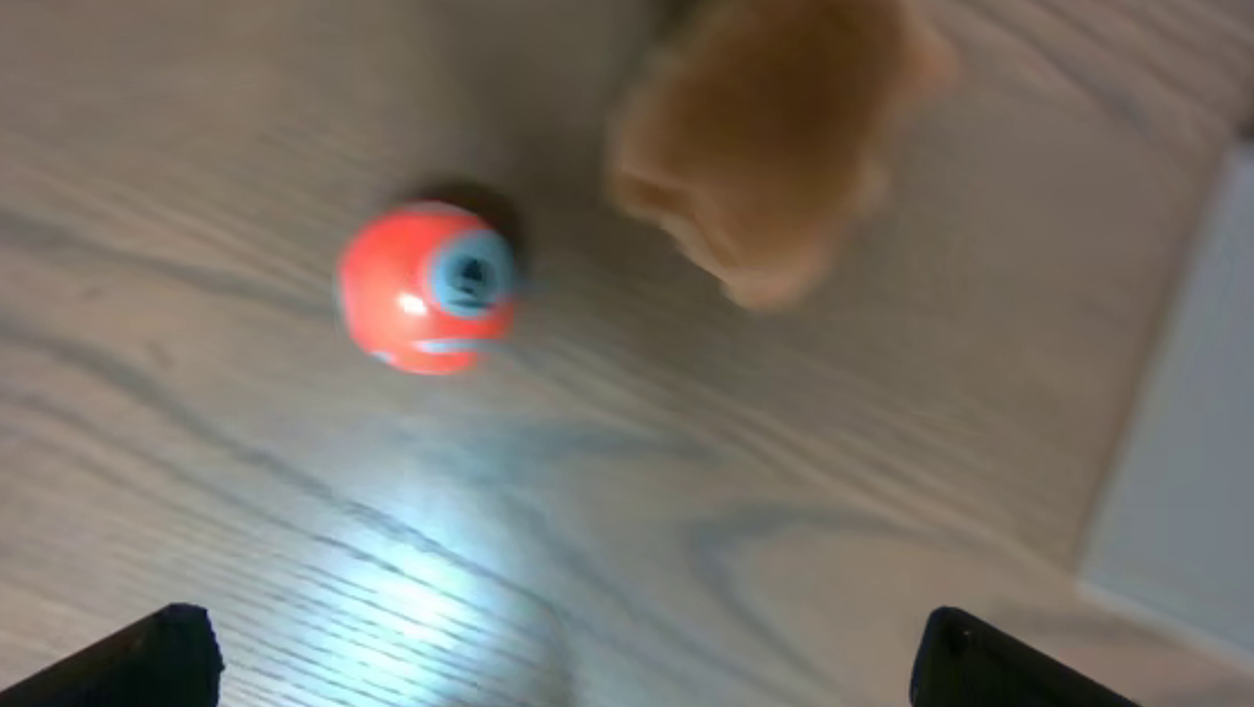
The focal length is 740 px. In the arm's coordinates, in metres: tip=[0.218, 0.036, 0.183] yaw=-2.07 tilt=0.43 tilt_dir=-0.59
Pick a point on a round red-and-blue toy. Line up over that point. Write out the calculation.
Round red-and-blue toy: pixel (425, 269)
Where the gripper would land: (533, 455)
Gap right in the picture: about -0.036 m
Gap up in the picture: about 0.066 m
Picture right, in the arm's axes = (cos(yaw), sin(yaw)) = (cos(-2.07), sin(-2.07)) = (-0.479, -0.878)
Picture up, in the arm's axes = (-sin(yaw), cos(yaw)) = (0.878, -0.479)
Move = gap right * picture right + gap up * picture up = -0.036 * (-0.479, -0.878) + 0.066 * (0.878, -0.479) = (0.075, 0.000) m
Target = tip + move = (0.218, 0.036) + (0.075, 0.000) = (0.293, 0.036) m
Length of the move = sqrt(0.075^2 + 0.000^2) = 0.075 m
Lined up before the move (within 0.02 m)? 0.075 >= 0.02, so no
